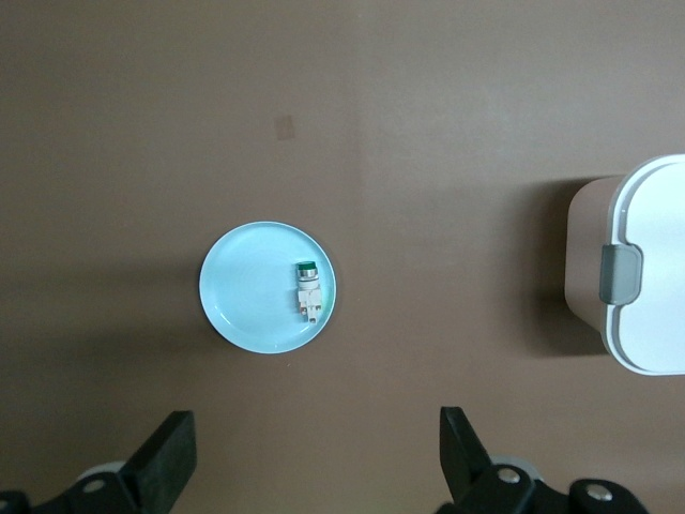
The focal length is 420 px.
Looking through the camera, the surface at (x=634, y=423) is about 0.629 meters away.
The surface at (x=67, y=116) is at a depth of 0.533 meters.
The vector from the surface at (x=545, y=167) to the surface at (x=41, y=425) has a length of 0.810 meters.
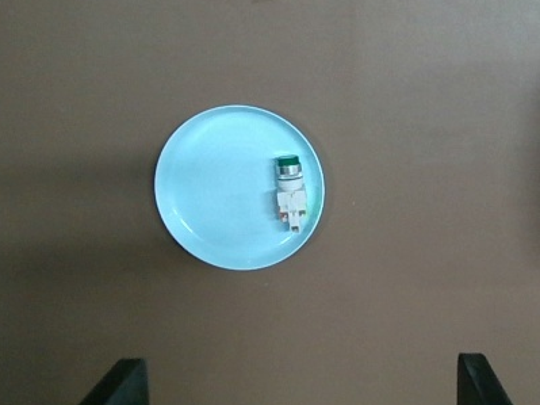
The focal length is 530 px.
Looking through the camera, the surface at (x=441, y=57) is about 0.534 meters away.
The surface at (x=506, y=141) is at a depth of 0.549 meters.
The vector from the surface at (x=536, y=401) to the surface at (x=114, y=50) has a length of 0.643 meters.
